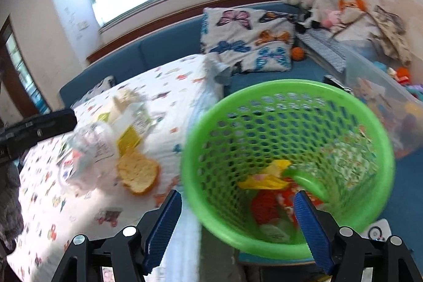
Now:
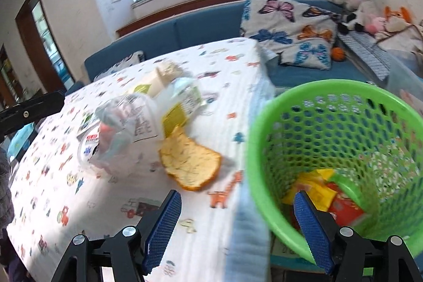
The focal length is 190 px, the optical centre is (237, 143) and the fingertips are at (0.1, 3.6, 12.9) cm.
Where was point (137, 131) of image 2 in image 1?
[97, 153]
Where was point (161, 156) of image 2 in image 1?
[118, 171]
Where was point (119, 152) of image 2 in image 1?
[85, 171]
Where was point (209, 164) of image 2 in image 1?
[153, 173]
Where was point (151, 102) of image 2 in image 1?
[108, 128]
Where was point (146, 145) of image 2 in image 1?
[105, 163]
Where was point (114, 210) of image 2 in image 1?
[90, 220]
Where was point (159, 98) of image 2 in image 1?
[115, 124]
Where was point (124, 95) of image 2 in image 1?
[89, 124]
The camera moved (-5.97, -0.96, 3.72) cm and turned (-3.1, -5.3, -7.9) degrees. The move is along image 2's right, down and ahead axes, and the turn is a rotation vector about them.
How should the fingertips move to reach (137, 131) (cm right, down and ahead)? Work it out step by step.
In image 1: (97, 153)
Lens distortion: too large to triangulate
Depth ≈ 18.3 cm
Right of the camera ≈ -10.6 cm
Down from the camera ≈ -1.3 cm
From the fingertips = (right, down, depth) − fingertips = (-10.6, -1.3, 18.3) − (0.1, 3.6, 12.9) = (-10.7, -4.9, 5.4) cm
Would closing now pinch that exact spot? no
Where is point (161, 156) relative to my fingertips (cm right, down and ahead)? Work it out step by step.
In image 1: (118, 171)
Lens distortion: too large to triangulate
Depth ≈ 20.3 cm
Right of the camera ≈ -8.6 cm
Down from the camera ≈ 1.4 cm
From the fingertips = (right, down, depth) − fingertips = (-8.6, 1.4, 20.3) − (0.1, 3.6, 12.9) = (-8.7, -2.2, 7.4) cm
Would closing now pinch that exact spot? no
